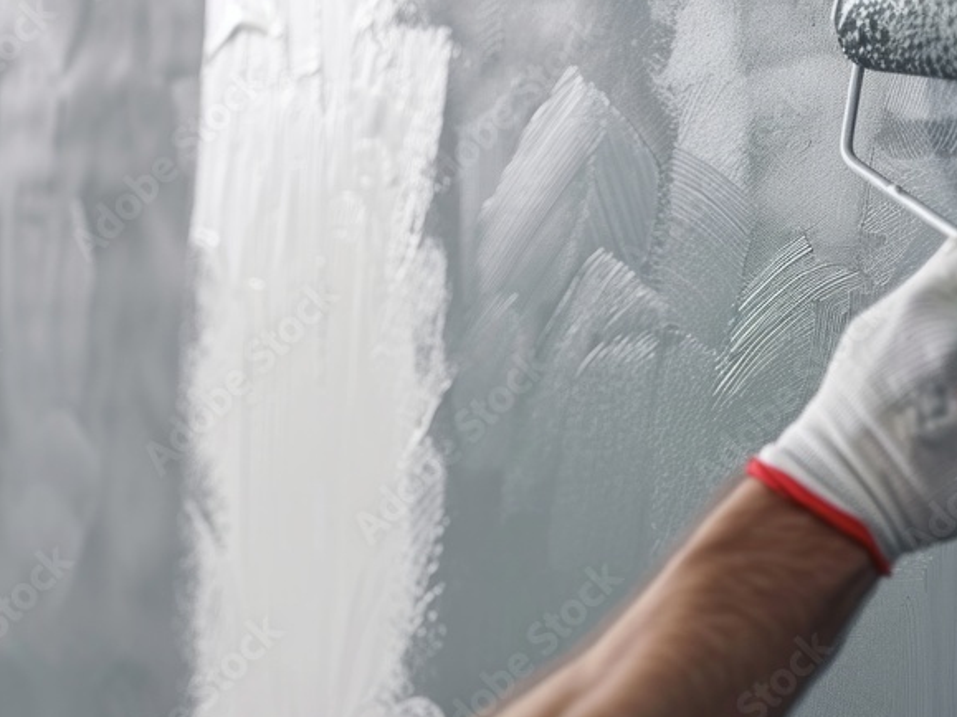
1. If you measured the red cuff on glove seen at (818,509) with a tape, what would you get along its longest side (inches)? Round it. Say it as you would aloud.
Three inches.
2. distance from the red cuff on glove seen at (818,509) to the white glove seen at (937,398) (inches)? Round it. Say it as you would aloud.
Three inches.
